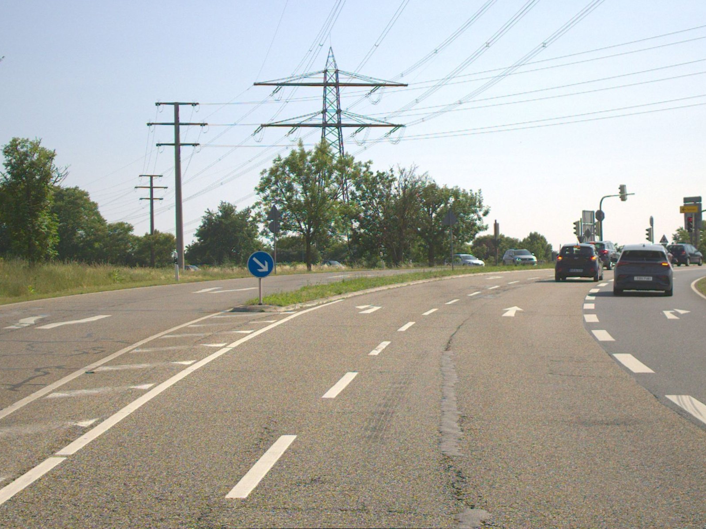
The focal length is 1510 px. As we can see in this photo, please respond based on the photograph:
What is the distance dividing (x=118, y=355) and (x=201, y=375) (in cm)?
300

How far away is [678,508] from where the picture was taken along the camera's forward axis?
887 cm

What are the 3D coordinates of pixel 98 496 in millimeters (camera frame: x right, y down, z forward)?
(-1543, 1398, 9151)

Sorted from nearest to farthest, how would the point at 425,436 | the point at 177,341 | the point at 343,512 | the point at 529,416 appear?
the point at 343,512, the point at 425,436, the point at 529,416, the point at 177,341

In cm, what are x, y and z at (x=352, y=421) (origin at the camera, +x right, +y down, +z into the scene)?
(0, 135, 1303)

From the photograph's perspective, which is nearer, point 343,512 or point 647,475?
point 343,512

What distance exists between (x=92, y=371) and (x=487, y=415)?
5895 mm

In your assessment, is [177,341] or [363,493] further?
[177,341]

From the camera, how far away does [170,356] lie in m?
20.2

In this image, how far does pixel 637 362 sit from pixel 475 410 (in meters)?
6.79

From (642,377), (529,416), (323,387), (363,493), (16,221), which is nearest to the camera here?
(363,493)

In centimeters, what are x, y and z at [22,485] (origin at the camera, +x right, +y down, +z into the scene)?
(-206, 137, 940)

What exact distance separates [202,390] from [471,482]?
623cm

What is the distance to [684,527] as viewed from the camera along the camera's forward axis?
823 centimetres

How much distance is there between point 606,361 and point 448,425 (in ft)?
26.0

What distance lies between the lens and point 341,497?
902 cm

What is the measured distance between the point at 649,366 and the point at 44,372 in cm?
761

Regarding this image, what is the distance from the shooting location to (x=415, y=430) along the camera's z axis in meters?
12.5

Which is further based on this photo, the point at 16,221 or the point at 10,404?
the point at 16,221

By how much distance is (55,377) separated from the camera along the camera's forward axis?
16927 mm

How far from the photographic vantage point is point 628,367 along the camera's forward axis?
766 inches

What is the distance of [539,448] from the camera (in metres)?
11.4

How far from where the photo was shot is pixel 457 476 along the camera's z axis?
1004 cm
